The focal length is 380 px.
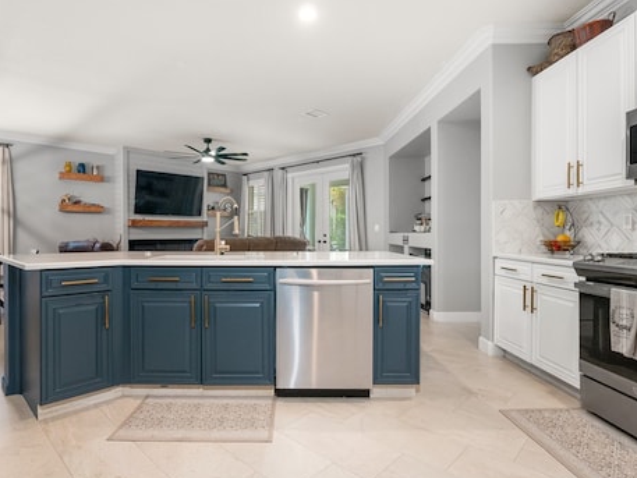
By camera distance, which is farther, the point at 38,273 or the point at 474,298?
the point at 474,298

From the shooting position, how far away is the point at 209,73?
3982 millimetres

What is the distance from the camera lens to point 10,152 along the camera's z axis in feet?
19.6

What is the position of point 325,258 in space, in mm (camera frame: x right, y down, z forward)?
(32, 132, 2593)

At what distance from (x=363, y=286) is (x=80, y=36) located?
3.18m

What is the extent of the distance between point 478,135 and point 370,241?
2859 millimetres

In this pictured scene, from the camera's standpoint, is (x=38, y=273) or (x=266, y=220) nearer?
(x=38, y=273)

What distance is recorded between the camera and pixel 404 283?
248 cm

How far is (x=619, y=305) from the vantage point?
2.08 m

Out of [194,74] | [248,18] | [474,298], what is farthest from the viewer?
[474,298]

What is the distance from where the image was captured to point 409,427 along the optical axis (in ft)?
7.04

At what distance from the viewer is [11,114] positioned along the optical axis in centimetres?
505

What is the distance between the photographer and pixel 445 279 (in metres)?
4.73

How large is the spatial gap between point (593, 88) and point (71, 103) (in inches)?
216

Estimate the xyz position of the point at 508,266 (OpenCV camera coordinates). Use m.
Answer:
(1.49, 0.22, 3.20)

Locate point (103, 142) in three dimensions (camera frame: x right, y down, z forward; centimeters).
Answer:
(-404, -180, 682)

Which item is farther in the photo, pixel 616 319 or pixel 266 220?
pixel 266 220

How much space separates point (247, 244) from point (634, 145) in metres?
3.14

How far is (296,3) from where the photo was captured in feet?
9.30

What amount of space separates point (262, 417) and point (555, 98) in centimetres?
310

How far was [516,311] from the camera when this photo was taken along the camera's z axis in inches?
121

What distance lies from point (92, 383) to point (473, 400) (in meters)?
2.37

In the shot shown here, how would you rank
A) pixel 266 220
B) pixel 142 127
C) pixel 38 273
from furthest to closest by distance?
1. pixel 266 220
2. pixel 142 127
3. pixel 38 273
